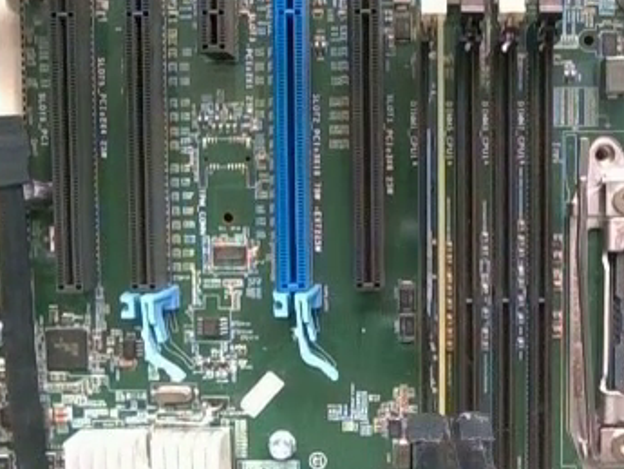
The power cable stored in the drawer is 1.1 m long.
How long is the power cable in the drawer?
1.1 m

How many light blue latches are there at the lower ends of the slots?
Two latches

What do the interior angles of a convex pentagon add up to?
The interior angles of a convex pentagon add up to 540 degrees.

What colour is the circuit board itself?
The circuit board is green.

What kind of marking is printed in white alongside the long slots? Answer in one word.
Text

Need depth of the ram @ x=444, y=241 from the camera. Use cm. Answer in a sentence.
Looking through the camera, the ram @ x=444, y=241 is about 19.7 centimeters away.

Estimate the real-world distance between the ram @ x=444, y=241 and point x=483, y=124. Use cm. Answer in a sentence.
distance from the ram @ x=444, y=241 to point x=483, y=124 is roughly 3.5 centimeters

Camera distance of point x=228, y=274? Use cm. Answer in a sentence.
From the look of it, point x=228, y=274 is 20.9 centimeters from the camera.

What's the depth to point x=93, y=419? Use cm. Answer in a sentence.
The scene depth at point x=93, y=419 is 21.7 centimeters.

